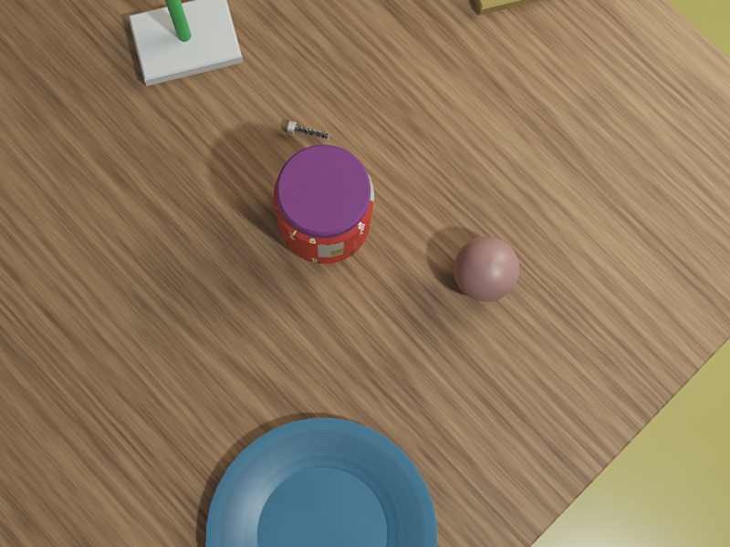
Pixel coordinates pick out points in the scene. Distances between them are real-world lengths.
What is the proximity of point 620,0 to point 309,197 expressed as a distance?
15.17 inches

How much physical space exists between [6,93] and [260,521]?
1.483ft

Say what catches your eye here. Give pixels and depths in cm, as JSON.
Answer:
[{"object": "jar", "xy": [324, 203], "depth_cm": 75.9}, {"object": "bolt", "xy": [305, 130], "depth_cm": 86.7}, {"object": "ball", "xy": [486, 269], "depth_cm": 79.7}]

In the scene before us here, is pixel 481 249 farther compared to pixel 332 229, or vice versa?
pixel 481 249

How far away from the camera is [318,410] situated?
82.3cm

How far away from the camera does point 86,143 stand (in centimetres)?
86.7

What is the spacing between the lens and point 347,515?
80.2 cm

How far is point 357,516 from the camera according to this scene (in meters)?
0.80

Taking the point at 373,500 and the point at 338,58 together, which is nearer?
the point at 373,500

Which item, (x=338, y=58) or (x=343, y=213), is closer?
(x=343, y=213)

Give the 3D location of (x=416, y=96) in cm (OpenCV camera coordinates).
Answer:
(4.8, -16.6, 88.7)

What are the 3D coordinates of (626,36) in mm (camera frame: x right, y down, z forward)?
(250, -227, 906)

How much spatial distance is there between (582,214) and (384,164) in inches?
7.35

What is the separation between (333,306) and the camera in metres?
0.84

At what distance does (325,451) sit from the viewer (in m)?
0.81

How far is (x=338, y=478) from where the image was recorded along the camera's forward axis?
808 mm

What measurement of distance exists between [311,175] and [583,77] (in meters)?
0.30

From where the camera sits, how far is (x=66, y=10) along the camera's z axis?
893mm
